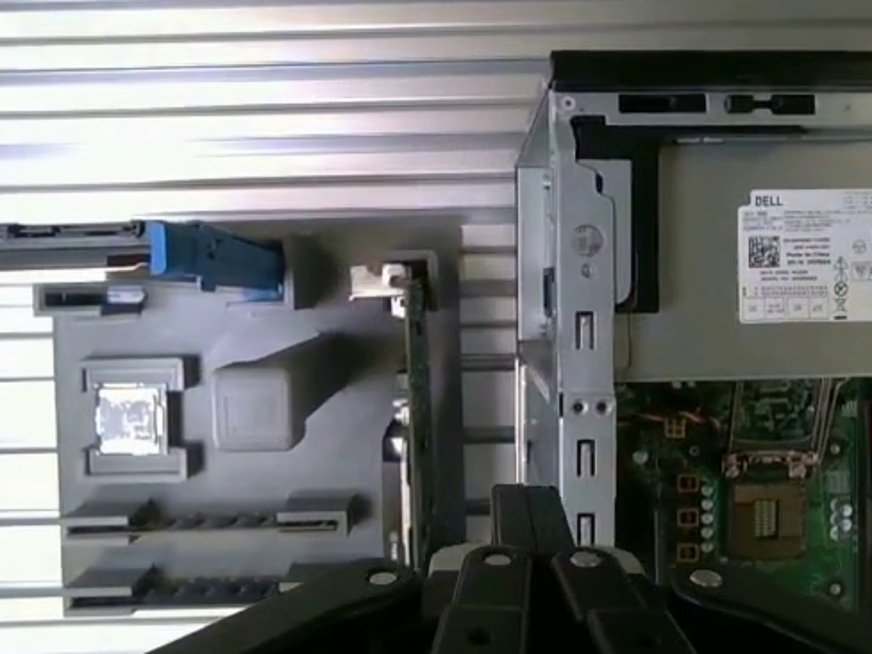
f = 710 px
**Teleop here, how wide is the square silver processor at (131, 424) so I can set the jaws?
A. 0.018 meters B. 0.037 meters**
B.

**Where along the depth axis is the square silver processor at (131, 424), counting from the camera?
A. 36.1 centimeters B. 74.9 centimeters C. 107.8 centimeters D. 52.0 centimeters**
A.

